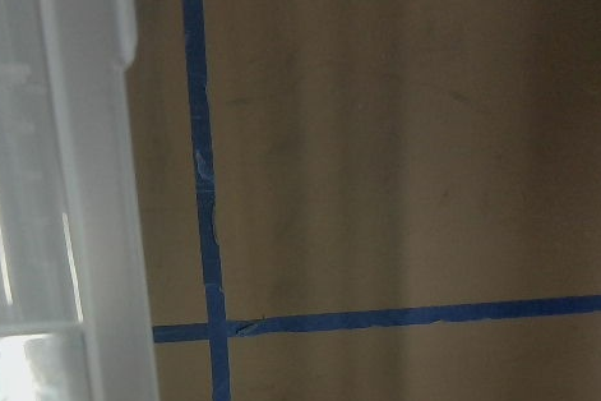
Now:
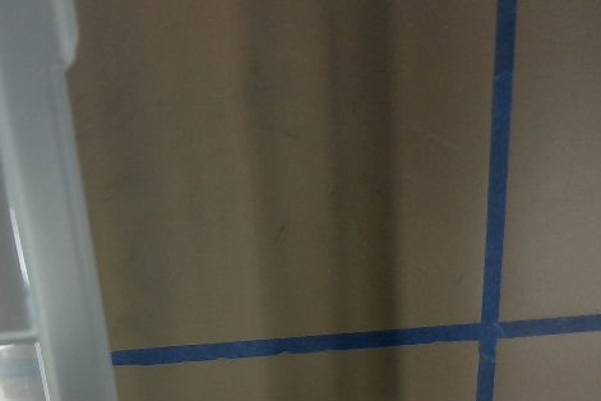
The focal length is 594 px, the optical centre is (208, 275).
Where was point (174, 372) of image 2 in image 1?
[326, 340]
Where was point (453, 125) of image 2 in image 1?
out of view
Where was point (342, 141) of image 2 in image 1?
[511, 103]
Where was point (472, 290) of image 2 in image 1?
out of view
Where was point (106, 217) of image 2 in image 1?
[269, 181]
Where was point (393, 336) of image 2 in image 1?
[550, 305]
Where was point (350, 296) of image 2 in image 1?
[509, 263]
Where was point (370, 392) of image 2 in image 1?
[524, 363]
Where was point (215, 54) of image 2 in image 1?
[388, 14]
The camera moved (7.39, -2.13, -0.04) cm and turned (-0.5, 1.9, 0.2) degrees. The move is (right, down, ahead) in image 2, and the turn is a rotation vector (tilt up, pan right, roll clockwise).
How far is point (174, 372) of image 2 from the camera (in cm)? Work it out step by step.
Same point in image 1: (326, 340)
Lens distortion: small
Corrected for the turn = (326, 340) rotated by (0.5, -1.9, -0.2) degrees = (306, 334)
Parallax in x = 306 - 174 = 132 px
Pixels from centre = 306 - 208 = 98 px
Depth = (focal length × move right - pixels from centre × move ahead) / parallax = (594 × 7.39 - 98 × (-0.04)) / 132 = (4389.66 - (-3.92)) / 132 = 4393.58 / 132 = 33.3 cm
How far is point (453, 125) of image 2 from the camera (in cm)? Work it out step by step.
Same point in image 1: out of view, so can't triangulate
Estimated depth ≈ 30.2 cm
